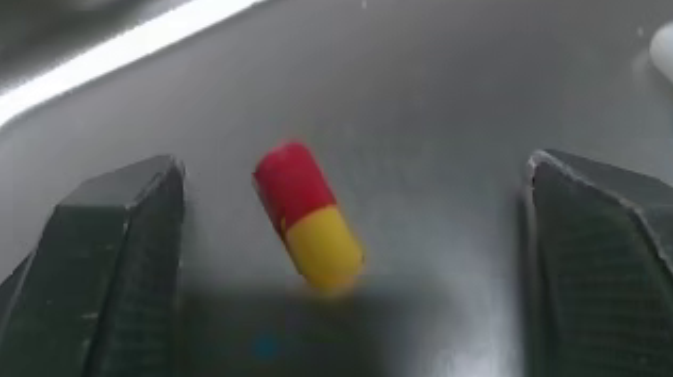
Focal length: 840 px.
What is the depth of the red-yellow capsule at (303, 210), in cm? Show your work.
True span ≈ 1.9 cm
Endpoints: (272, 150), (344, 290)
Apparent span = √((344 − 272)² + (290 − 150)²) = 157 px
Depth = focal length × true span ÷ apparent span = 840 × 1.9 ÷ 157 = 10.2 cm
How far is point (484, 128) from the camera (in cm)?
10.7
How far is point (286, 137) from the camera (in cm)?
10.6
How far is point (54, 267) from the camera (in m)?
0.067
